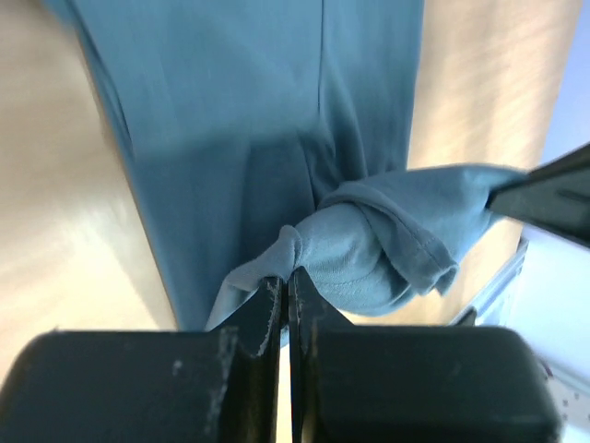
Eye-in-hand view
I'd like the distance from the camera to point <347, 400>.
Approximately 3.0 cm.
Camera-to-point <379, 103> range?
Roughly 27.1 cm from the viewpoint.
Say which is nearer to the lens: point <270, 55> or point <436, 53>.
Point <270, 55>, it seems.
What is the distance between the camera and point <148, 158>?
About 17.8 cm.
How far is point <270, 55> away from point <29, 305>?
Looks like 17.6 cm.
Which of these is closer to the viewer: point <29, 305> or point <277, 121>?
Point <29, 305> is in front.
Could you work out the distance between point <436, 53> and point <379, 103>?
Approximately 8.4 cm.
